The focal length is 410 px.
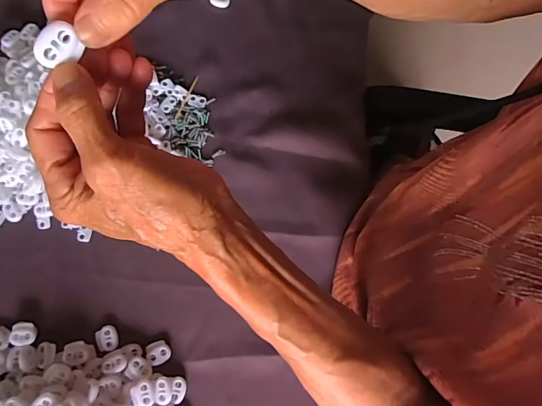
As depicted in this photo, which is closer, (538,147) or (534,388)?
(534,388)

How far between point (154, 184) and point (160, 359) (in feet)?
0.764

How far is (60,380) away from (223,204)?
240 mm

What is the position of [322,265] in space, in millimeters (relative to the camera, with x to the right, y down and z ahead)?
(48, 59, 398)

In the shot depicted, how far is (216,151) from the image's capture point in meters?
0.413

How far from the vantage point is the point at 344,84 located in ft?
1.466

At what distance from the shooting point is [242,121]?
0.426m

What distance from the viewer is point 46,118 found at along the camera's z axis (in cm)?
18.9

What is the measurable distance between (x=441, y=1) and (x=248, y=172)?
0.698ft

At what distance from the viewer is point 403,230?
0.357 metres

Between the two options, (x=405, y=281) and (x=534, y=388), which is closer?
(x=534, y=388)

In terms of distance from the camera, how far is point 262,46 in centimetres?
44.7

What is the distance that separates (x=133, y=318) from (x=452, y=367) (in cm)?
25.9

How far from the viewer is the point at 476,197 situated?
30.2 centimetres

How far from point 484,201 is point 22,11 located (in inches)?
18.52

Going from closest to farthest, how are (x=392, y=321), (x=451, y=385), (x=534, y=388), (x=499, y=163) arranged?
(x=534, y=388) → (x=451, y=385) → (x=499, y=163) → (x=392, y=321)

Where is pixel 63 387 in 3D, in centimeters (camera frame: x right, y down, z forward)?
(-17.3, 15.4, 32.8)

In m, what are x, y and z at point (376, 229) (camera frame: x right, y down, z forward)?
(0.092, 0.023, 0.374)

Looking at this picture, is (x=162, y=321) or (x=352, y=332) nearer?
(x=352, y=332)

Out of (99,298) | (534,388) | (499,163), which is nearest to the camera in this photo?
(534,388)

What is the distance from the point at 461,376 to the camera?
246 mm

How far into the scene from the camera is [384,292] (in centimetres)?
35.1

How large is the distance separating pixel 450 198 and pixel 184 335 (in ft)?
0.820
